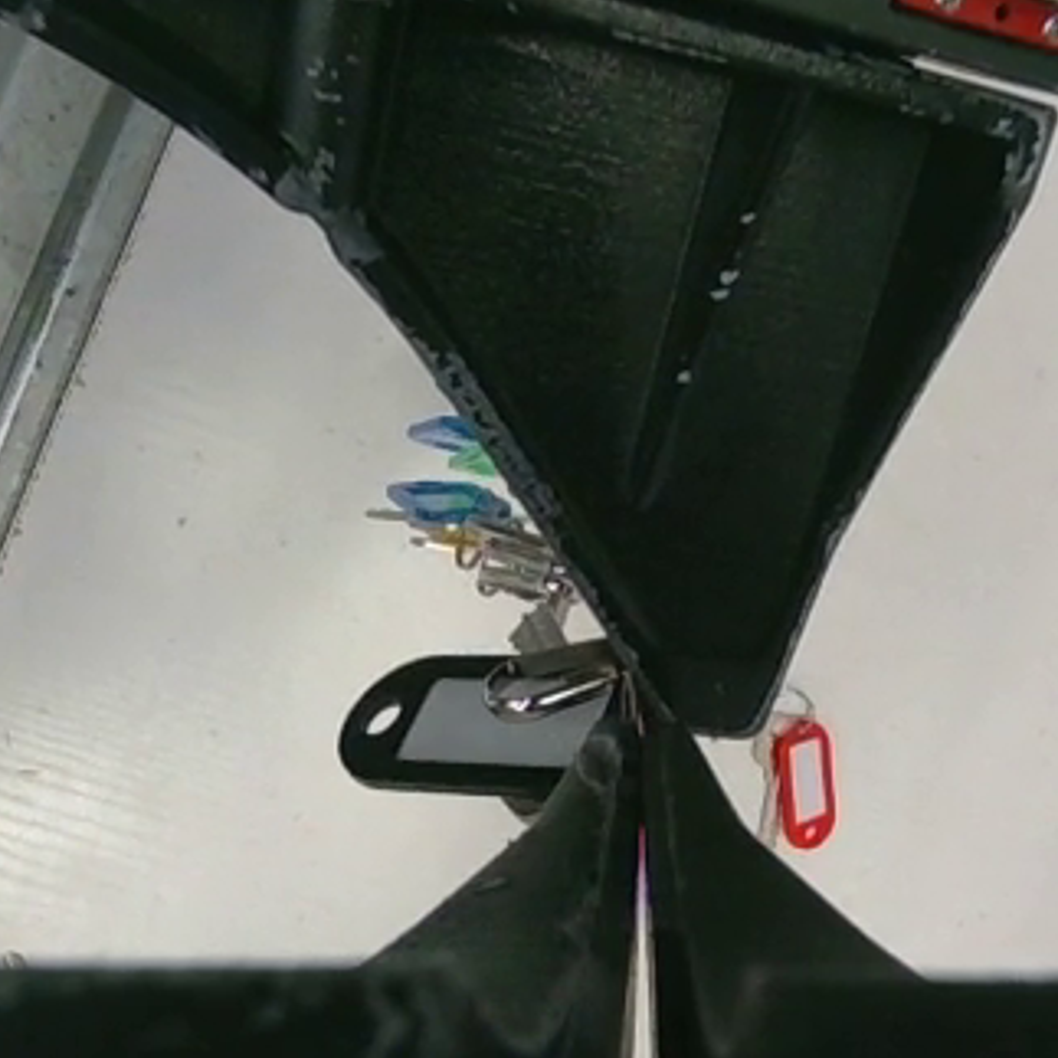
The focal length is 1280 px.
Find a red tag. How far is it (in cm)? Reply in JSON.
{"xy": [807, 807], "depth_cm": 46.5}
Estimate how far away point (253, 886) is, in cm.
39.3
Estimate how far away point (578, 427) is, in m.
0.134
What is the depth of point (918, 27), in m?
0.104
